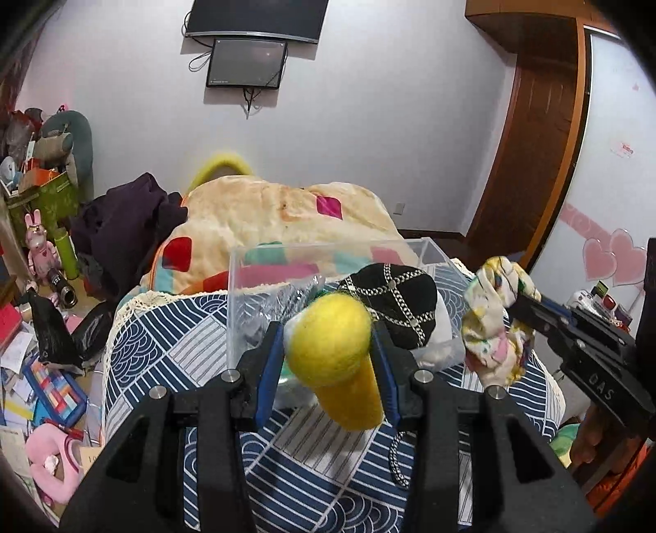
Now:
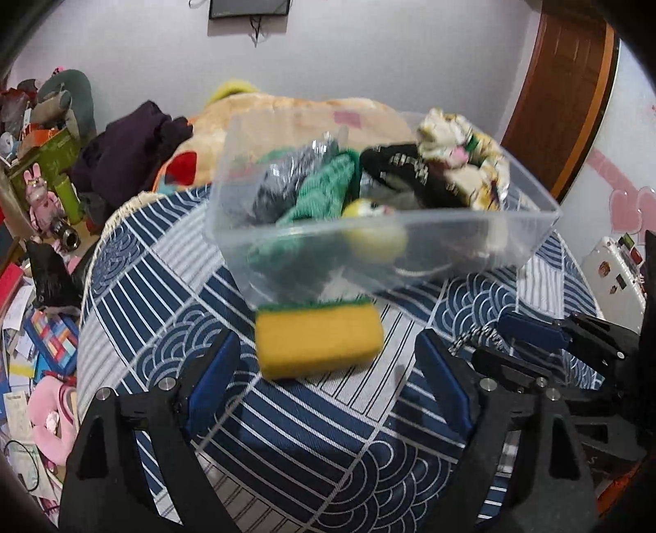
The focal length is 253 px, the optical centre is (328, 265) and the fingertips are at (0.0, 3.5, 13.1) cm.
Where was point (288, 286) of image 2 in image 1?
[287, 401]
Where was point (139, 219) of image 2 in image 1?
[152, 320]
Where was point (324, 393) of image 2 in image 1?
[306, 466]
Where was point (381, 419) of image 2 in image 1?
[345, 482]
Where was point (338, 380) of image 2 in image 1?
[316, 458]
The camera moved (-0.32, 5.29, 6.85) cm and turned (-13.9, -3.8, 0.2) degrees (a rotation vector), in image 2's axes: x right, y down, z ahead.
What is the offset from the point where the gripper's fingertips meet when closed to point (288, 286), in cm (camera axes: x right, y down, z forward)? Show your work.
Same point in image 1: (287, 401)
Lens distortion: too large to triangulate
Estimated depth: about 14.0 cm
Right of the camera = (x - centre x) * depth / focal length = (288 - 328) * 14.0 / 253 = -2.2 cm
Down from the camera = (y - centre y) * depth / focal length = (286 - 265) * 14.0 / 253 = 1.2 cm
From the fingertips = (right, down, depth) - fingertips = (-2.2, 1.2, 14.0) - (0.0, 3.5, 13.1) = (-2.2, -2.3, 0.9) cm
Is that point where the fingertips would close? no
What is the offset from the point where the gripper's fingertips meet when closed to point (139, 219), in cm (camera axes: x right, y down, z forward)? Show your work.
Same point in image 1: (152, 320)
Lens distortion: too large to triangulate
Estimated depth: about 20.2 cm
Right of the camera: about -19.3 cm
Down from the camera: about -4.6 cm
From the fingertips = (right, down, depth) - fingertips = (-19.3, -4.6, 20.2) - (0.0, 3.5, 13.1) = (-19.3, -8.1, 7.1) cm
Is that point where the fingertips would close? no
